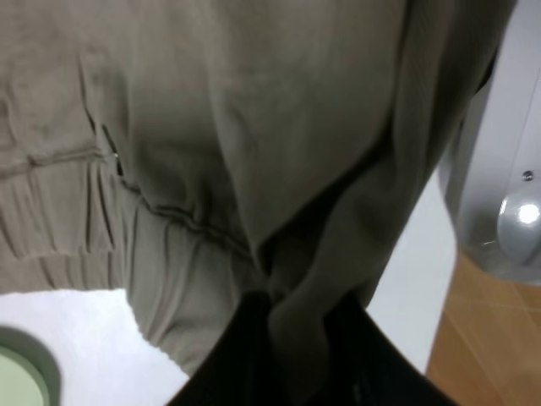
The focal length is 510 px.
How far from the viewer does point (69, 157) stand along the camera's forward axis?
24.6 cm

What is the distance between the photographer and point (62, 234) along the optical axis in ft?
0.83

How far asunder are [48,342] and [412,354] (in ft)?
0.65

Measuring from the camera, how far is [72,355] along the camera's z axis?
0.916 feet

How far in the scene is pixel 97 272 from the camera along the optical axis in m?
0.26

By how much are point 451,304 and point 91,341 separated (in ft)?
0.64

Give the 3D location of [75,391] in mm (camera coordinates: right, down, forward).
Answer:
(-106, 105, 285)

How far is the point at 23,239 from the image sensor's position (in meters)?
0.25

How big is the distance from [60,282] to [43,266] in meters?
0.01

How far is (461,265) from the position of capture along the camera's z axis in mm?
275

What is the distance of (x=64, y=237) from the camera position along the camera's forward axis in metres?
0.25

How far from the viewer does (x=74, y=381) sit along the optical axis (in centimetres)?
28.4

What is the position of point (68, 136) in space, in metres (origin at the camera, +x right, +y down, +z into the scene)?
(-0.094, -0.030, 0.242)

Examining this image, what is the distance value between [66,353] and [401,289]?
0.18m

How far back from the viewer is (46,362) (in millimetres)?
277

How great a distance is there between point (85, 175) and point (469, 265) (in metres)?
0.20

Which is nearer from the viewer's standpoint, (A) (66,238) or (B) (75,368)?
(A) (66,238)

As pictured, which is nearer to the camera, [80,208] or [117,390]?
[80,208]

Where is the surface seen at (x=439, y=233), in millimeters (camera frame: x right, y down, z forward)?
(88, 17, 268)

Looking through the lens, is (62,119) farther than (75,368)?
No

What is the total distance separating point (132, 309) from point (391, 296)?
0.14 m
